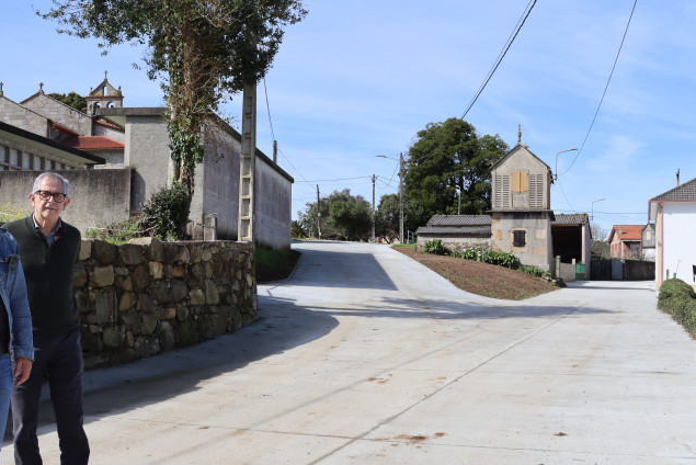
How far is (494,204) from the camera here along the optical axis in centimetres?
4415

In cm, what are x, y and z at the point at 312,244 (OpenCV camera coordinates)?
(-216, 71, 4333)

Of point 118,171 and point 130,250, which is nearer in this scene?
point 130,250

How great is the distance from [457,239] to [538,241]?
6.20 meters

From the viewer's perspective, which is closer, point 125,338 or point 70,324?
point 70,324

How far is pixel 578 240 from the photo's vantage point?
56.0 m

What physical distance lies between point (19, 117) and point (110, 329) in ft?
102

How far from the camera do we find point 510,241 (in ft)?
143

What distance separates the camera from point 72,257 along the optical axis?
4122 millimetres

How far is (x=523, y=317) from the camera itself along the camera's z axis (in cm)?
1760

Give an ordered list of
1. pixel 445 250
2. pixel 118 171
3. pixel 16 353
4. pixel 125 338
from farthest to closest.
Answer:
pixel 445 250 → pixel 118 171 → pixel 125 338 → pixel 16 353

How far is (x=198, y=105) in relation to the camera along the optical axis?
15.6 meters

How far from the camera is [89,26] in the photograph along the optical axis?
53.2 feet

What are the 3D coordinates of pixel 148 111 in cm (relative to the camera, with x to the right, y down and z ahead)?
(-549, -333, 1941)

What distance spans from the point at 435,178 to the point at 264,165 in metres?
37.9

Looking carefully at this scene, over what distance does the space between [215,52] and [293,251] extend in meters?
18.3

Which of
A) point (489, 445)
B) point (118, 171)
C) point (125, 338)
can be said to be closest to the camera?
point (489, 445)

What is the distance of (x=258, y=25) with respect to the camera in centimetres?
1568

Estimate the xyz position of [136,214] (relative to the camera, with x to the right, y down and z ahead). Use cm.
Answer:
(-493, -42, 1635)

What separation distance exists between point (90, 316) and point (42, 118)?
3032cm

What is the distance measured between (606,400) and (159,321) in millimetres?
5978

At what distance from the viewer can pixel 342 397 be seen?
7503mm

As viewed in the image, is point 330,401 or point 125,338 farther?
point 125,338
